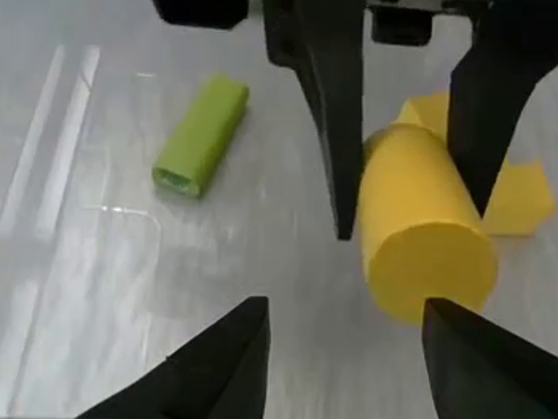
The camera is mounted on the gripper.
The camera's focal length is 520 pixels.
Measured against the green bar, does the yellow cylinder block at pixel column 423, row 230 sit left or right in the frame?
[a] left
[b] right
b
How does the green bar compare with the yellow cylinder block at pixel column 423, row 230 in distance from the camera? Select closer or farther.
[a] farther
[b] closer
a
Does the green bar measure wider than 3 inches?
[a] Yes
[b] No
b
